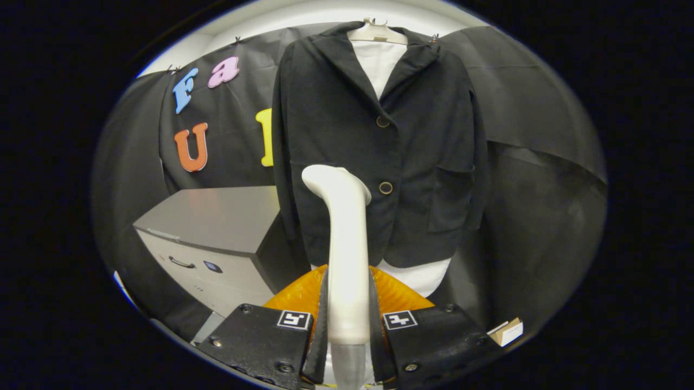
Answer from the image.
the garment steamer at column 347, row 249 camera range - 12 centimetres
farther object (the point at column 262, row 181 | the black jacket at column 374, row 146) - the point at column 262, row 181
distance the black jacket at column 374, row 146 to the garment steamer at column 347, row 249 - 21 centimetres
depth of the grey cabinet at column 217, row 233 - 27 centimetres
d(the point at column 265, row 109, the grey cabinet at column 217, row 233) - 68 centimetres
spatial distance the point at column 262, row 181 to the point at column 338, row 305 - 84 centimetres
